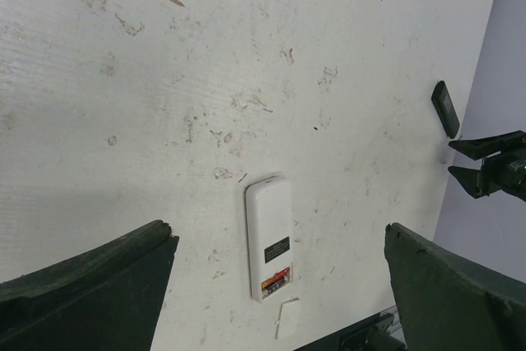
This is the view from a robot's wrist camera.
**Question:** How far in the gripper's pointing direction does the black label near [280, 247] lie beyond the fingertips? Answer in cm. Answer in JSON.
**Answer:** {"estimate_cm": 10.8}

